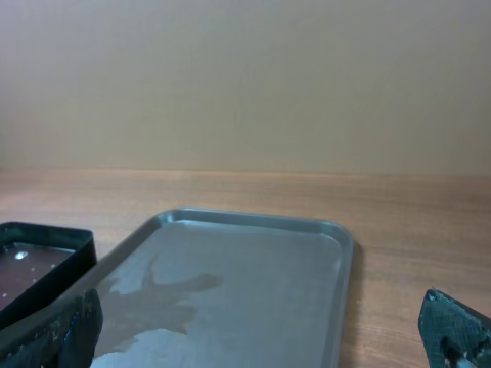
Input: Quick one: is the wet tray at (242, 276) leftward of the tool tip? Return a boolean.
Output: true
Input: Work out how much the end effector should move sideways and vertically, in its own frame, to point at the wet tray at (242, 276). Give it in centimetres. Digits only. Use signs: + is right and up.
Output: (-2.2, -18.7)
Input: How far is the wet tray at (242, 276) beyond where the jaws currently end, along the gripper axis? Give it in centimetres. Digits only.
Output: 23.2
